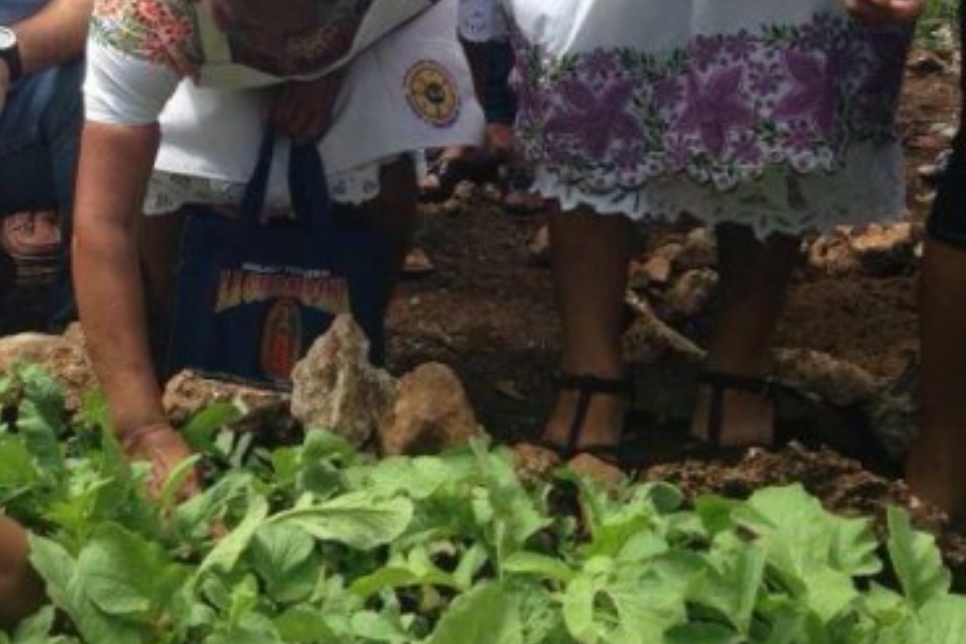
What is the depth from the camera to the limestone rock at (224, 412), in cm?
318.2
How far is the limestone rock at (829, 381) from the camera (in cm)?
351.8
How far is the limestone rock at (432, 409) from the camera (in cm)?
309.4
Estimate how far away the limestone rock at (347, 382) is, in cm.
309.6
